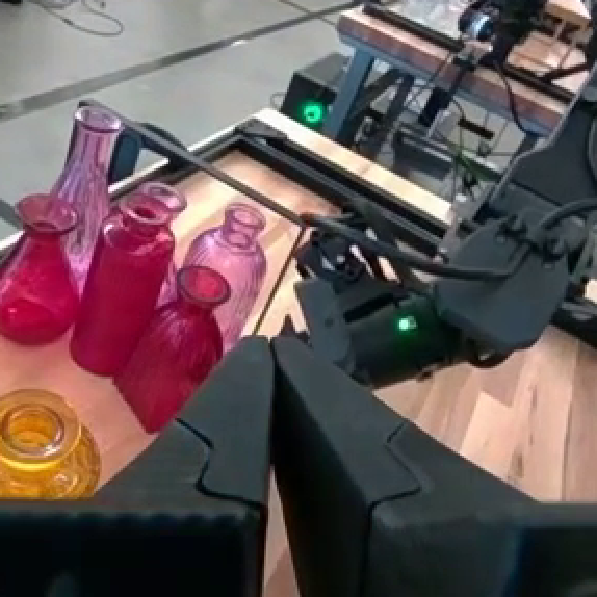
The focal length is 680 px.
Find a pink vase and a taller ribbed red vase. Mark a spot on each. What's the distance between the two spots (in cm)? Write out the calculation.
Pink vase: at (179, 348), depth ≈ 44.1 cm
Taller ribbed red vase: at (134, 250), depth ≈ 43.0 cm
Offset across the image ≈ 7.0 cm
Depth offset = 44.1 − 43.0 = 1.1 cm
Straight-line distance = √(offset across the image² + depth offset²) = √(7.0² + 1.1²) = 7.1 cm
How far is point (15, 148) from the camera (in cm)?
238.7
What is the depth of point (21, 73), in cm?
285.3
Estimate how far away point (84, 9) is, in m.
3.677
